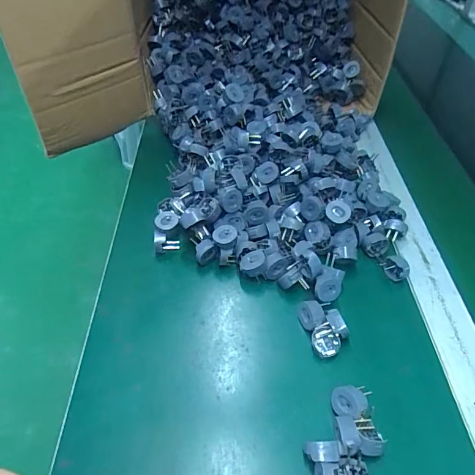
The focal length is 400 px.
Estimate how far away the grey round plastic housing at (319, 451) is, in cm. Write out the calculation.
Edge pixels: (303, 452), (339, 450)
Physical span: about 2.8 cm
Span in pixels = sqrt((339 - 303)^2 + (452 - 450)^2) = 36 px
Depth = focal length * physical span / span in pixels = 400 * 2.8 / 36 = 31.1 cm
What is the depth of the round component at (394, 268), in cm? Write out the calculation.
Edge pixels: (388, 255), (403, 280)
Physical span: about 3.3 cm
Span in pixels = sqrt((403 - 388)^2 + (280 - 255)^2) = 29 px
Depth = focal length * physical span / span in pixels = 400 * 3.3 / 29 = 45.5 cm
